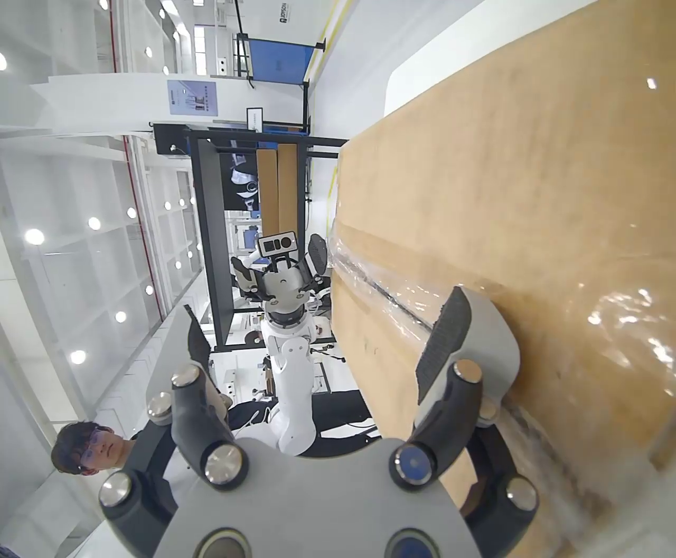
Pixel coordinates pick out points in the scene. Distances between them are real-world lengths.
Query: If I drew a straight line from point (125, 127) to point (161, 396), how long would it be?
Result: 450.6 cm
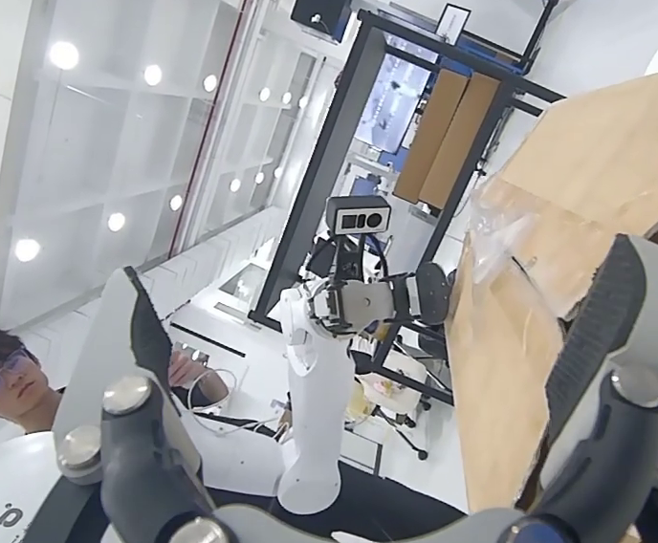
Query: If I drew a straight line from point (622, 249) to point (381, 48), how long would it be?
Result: 108.6 cm
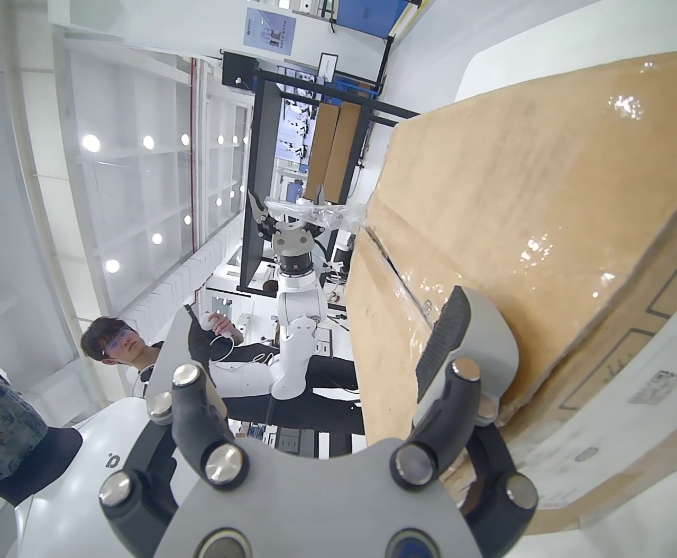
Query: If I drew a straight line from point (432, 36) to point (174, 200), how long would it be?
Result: 460.2 cm
